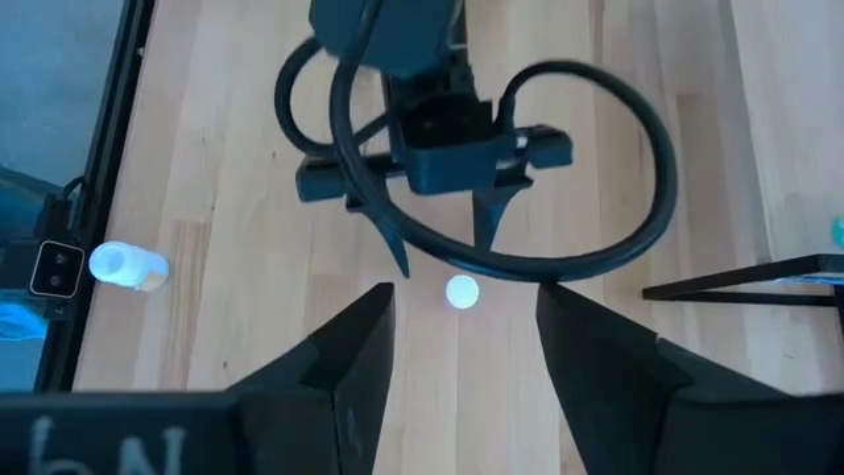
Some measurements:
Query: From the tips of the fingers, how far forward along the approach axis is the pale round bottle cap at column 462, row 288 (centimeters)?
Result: approx. 20.9 centimeters
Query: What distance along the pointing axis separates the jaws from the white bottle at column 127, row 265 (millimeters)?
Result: approx. 206 millimeters
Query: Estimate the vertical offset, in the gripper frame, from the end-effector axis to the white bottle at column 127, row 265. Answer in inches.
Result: down: 3.4 inches
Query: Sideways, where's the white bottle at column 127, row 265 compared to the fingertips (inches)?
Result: left: 9.6 inches
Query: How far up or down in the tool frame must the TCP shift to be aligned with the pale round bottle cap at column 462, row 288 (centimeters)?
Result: down: 10.6 centimeters
